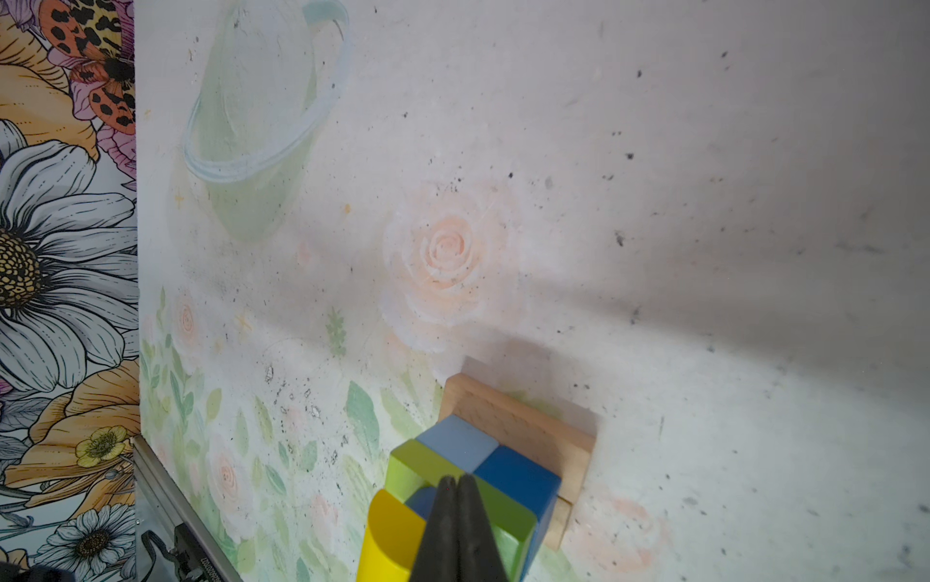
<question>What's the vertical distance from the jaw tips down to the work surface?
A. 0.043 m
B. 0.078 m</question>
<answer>B.</answer>
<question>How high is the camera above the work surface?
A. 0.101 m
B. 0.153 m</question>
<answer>B.</answer>
